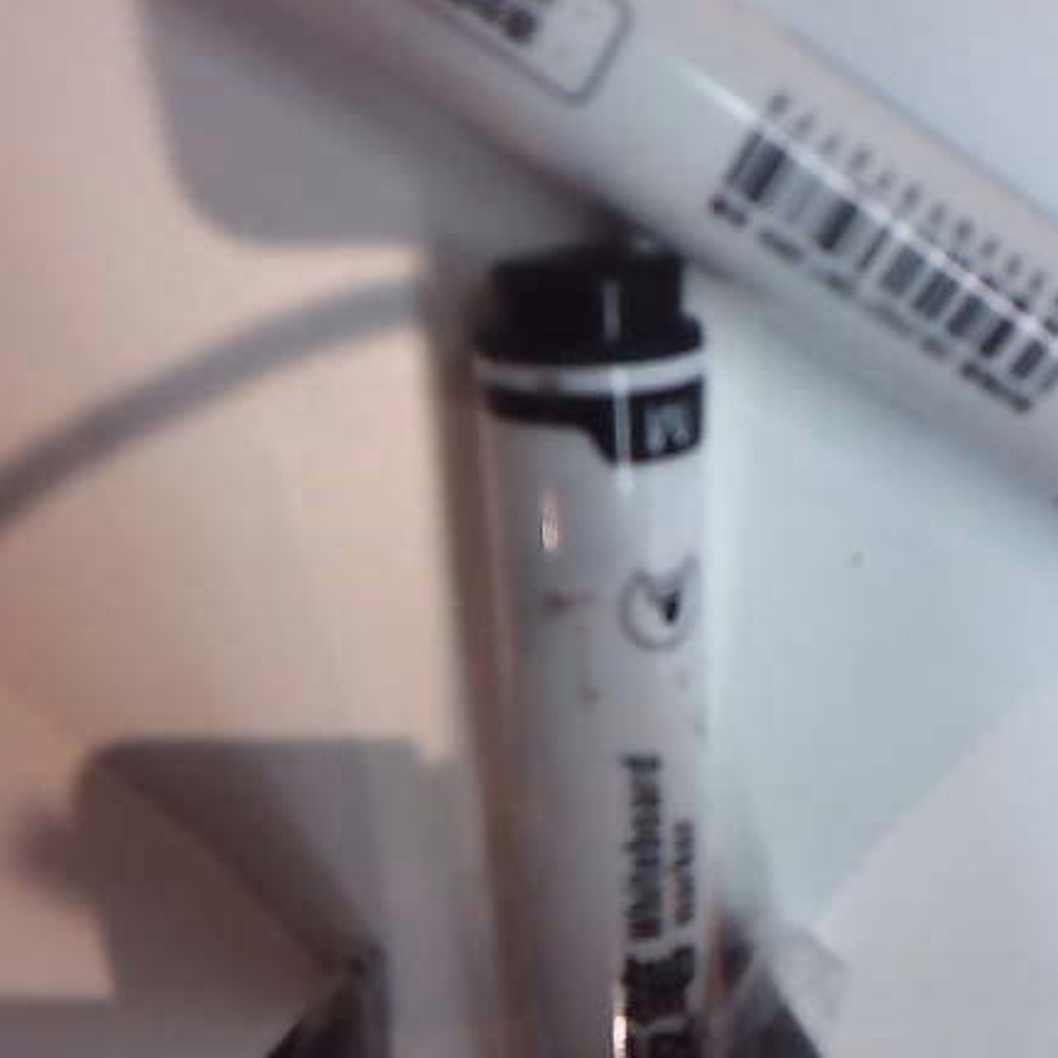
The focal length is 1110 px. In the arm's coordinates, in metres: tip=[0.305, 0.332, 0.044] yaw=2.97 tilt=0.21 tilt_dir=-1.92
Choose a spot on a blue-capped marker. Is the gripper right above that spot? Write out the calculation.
Blue-capped marker: at (597, 55)
Where the gripper would land: (565, 958)
Error right in the picture ≈ 0.004 m
Error up in the picture ≈ 0.071 m
Picture right, in the arm's axes = (cos(yaw), sin(yaw)) = (cos(2.97), sin(2.97)) = (-0.985, 0.171)
Picture up, in the arm's axes = (-sin(yaw), cos(yaw)) = (-0.171, -0.985)
Move = error right × picture right + error up × picture up = 0.004 × (-0.985, 0.171) + 0.071 × (-0.171, -0.985) = (-0.016, -0.069) m
Target = tip + move = (0.305, 0.332) + (-0.016, -0.069) = (0.289, 0.263) m
Distance to move = √((-0.016)² + (-0.069)²) = 0.071 m
Lined up (within 0.02 m)? 0.071 ≥ 0.02, so no
